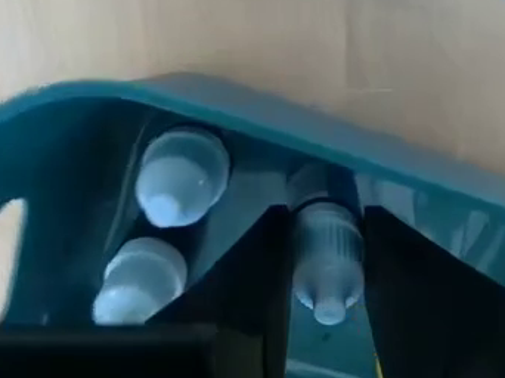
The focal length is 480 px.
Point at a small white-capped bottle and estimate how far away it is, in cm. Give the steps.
Location: (186, 161)
Edges: (170, 227), (195, 129)
Size in pixels = sqrt((195 - 170)**2 + (227 - 129)**2) = 101 px
Actual size ~ 1.9 cm
Depth = focal length * actual size / size in pixels = 480 * 1.9 / 101 = 9.0 cm
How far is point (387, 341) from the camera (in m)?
0.085
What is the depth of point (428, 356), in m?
0.067
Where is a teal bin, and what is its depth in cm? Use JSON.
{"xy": [47, 151], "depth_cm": 9.2}
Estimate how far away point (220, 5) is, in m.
0.121
